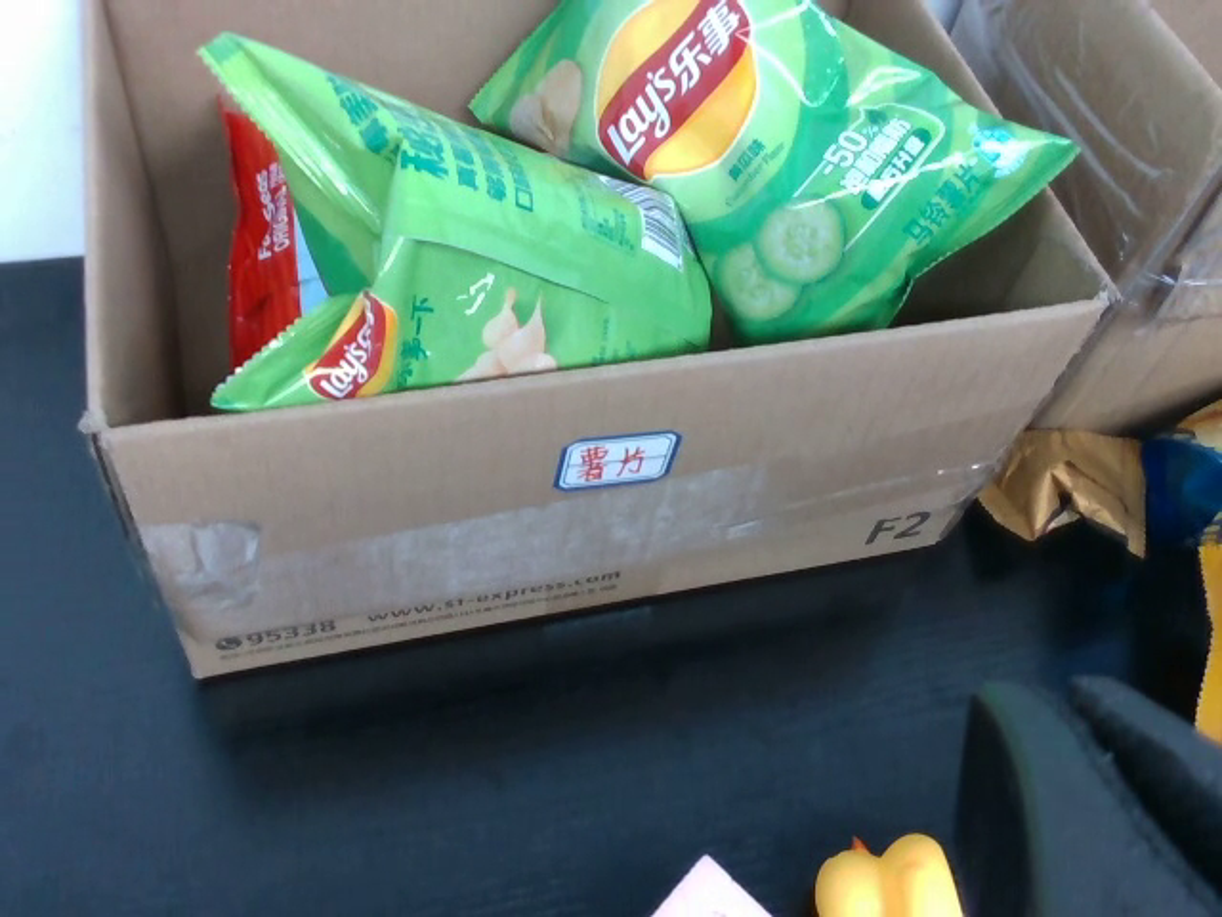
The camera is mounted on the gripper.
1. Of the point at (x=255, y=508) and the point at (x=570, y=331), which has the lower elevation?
The point at (x=255, y=508)
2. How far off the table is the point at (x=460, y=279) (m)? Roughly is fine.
Approx. 0.17 meters
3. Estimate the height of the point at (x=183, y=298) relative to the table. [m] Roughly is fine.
Approx. 0.03 meters
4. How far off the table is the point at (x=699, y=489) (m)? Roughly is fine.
Approx. 0.09 meters
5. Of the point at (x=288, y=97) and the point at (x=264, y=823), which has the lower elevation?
The point at (x=264, y=823)
